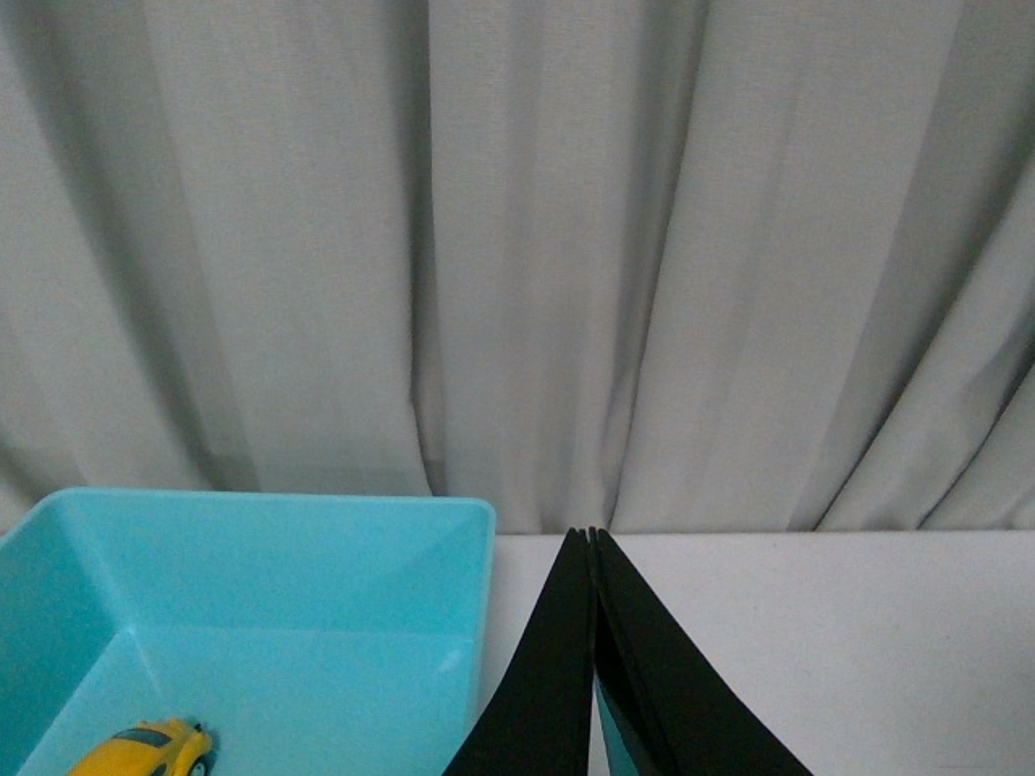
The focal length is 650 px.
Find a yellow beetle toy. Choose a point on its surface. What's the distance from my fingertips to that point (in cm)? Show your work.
Where the fingertips would meet: at (573, 533), depth ≈ 10.2 cm
Yellow beetle toy: at (147, 752), depth ≈ 28.3 cm
Forward = object depth - fingertip depth = 28.3 - 10.2 = 18.1 cm
Right of the fingertips ≈ -17.2 cm
Down from the fingertips ≈ 13.6 cm
Total distance = √(forward² + right² + down²) = √(18.1² + (-17.2)² + 13.6²) = 28.4 cm
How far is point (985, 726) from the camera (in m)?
0.35
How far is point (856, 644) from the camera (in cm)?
39.9
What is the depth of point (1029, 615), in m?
0.42
